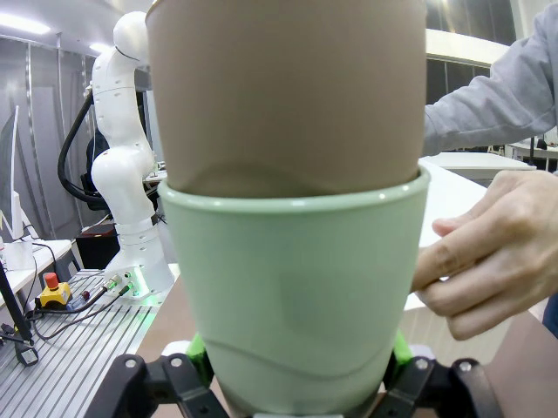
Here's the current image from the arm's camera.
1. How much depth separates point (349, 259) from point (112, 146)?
24.8 inches
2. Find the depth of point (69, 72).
134.9 inches
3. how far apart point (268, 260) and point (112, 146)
30.7 inches
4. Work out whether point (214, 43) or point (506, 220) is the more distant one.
Point (506, 220)
